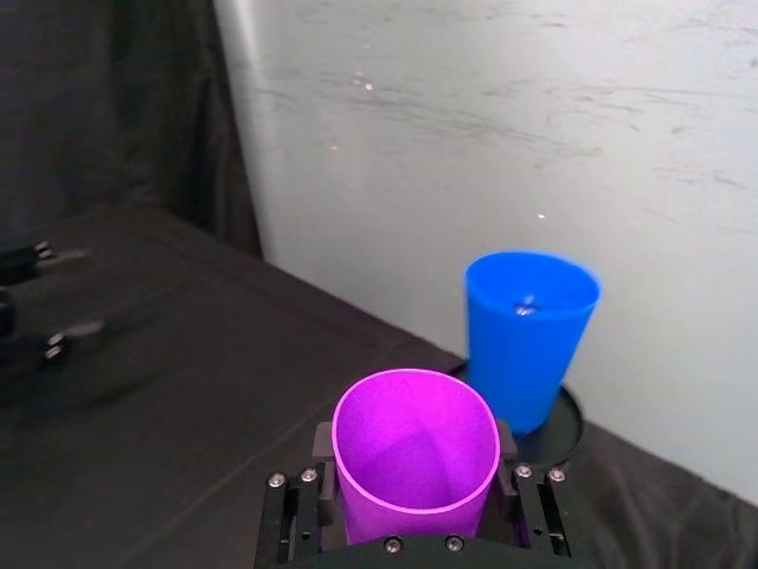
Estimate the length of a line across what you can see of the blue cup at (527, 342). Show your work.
Physical size ≈ 5.3 cm
Opposite edges: (465, 315), (571, 361)
Size in the image = sqrt((571 - 465)^2 + (361 - 315)^2) = 116 px
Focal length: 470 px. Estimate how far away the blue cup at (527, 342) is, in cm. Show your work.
Depth = focal length * physical size / size in the image = 470 * 5.3 / 116 = 21.5 cm
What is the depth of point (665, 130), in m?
0.515
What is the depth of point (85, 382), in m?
0.411
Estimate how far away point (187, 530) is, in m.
0.296
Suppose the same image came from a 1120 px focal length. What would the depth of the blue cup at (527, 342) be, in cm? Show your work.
Depth = focal length * physical size / size in the image = 1120 * 5.3 / 116 = 51.2 cm
